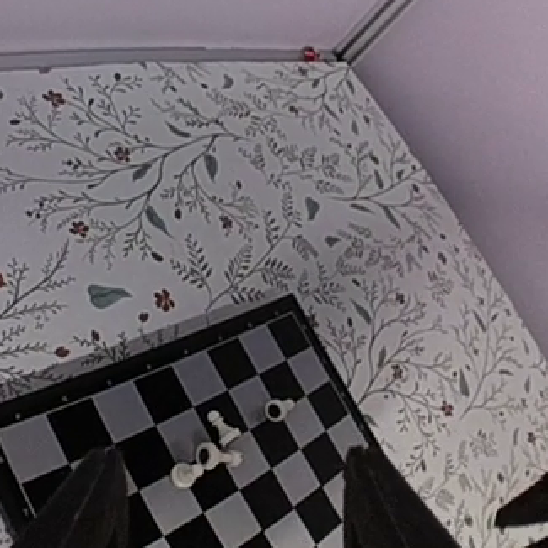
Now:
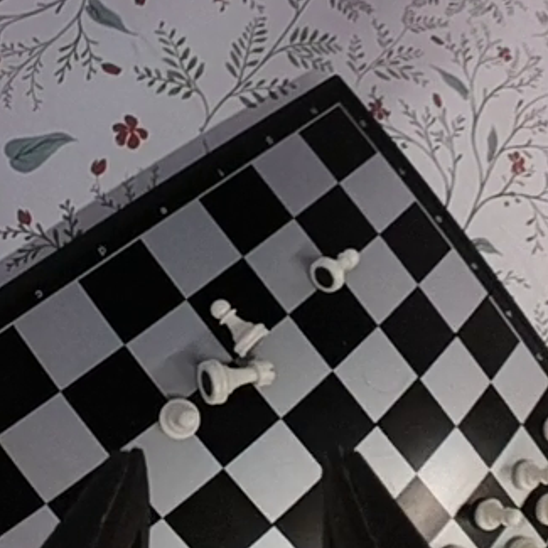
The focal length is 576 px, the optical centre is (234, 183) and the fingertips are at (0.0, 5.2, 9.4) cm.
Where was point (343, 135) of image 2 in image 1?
[292, 332]
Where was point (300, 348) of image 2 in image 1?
[254, 451]
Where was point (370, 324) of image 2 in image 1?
[295, 447]
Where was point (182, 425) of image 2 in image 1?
[184, 479]
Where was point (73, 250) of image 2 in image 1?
[129, 363]
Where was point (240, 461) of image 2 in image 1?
[213, 510]
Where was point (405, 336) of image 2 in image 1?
[315, 459]
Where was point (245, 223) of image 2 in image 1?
[230, 370]
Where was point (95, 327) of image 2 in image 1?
[139, 411]
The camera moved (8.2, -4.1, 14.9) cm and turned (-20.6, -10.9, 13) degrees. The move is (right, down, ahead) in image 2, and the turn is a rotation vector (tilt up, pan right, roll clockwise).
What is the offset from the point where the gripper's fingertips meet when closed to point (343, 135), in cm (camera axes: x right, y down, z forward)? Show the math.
In image 1: (292, 332)
Lens distortion: small
Without the rotation = (292, 332) rotated by (20.6, 10.9, -13) degrees = (413, 94)
Disparity in x = 413 - 343 = 70 px
Pixels from centre = 413 - 234 = 179 px
Depth = (focal length * move right - pixels from centre * move ahead) / disparity = (576 * 8.2 - 179 * 14.9) / 70 = (4723.2 - 2667.1) / 70 = 2056.1 / 70 = 29.4 cm
Right of the camera = (x - centre x) * depth / focal length = (343 - 234) * 29.4 / 576 = 5.6 cm
Down from the camera = (y - centre y) * depth / focal length = (135 - 183) * 29.4 / 576 = -2.4 cm
Offset = (right, down, depth) - fingertips = (5.6, -2.4, 29.4) - (0.0, 5.2, 9.4) = (5.6, -7.6, 20.0) cm
If I closed now, would that point be between the fingertips? no
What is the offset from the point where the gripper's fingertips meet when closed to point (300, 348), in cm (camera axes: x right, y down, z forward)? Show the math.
In image 1: (254, 451)
Lens distortion: too large to triangulate
Depth ≈ 23.7 cm
Right of the camera ≈ 2.8 cm
Down from the camera ≈ 7.0 cm
Offset = (right, down, depth) - fingertips = (2.8, 7.0, 23.7) - (0.0, 5.2, 9.4) = (2.8, 1.8, 14.3) cm
If I closed now, would that point be between the fingertips? no
